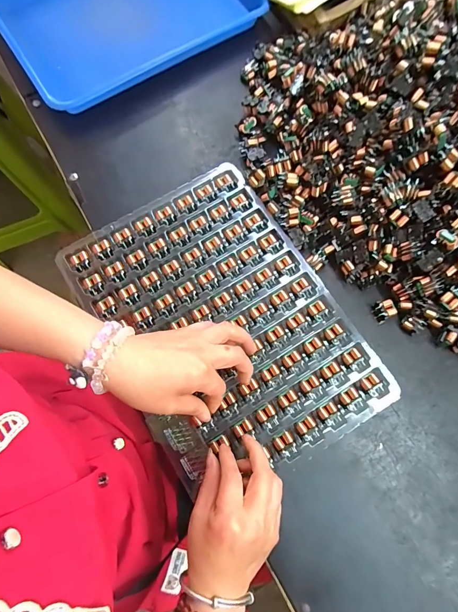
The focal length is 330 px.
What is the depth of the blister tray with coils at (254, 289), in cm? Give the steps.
Opposite edges: (161, 198), (304, 454)
True size ≈ 32.4 cm
Apparent size = sqrt((304 - 161)^2 + (454 - 198)^2) = 293 px
Distance = focal length * true size / apparent size = 330 * 32.4 / 293 = 36.5 cm
